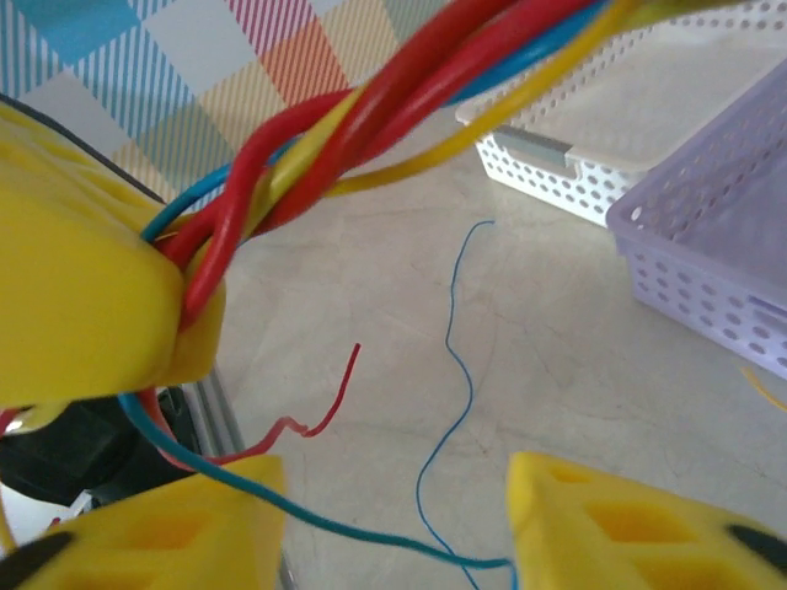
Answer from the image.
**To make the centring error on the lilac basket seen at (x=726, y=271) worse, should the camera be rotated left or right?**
left

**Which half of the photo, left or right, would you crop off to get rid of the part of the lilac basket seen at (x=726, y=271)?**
right

